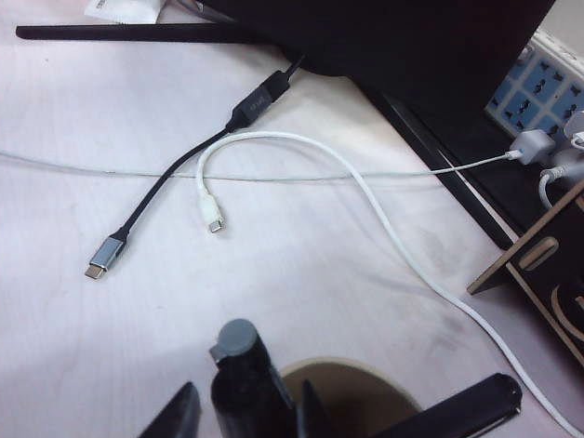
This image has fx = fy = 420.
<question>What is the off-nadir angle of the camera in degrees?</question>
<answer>43</answer>
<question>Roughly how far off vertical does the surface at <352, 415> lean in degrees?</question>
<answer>17</answer>
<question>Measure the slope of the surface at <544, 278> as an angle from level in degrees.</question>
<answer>88</answer>
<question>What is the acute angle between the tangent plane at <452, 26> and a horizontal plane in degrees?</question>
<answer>86</answer>
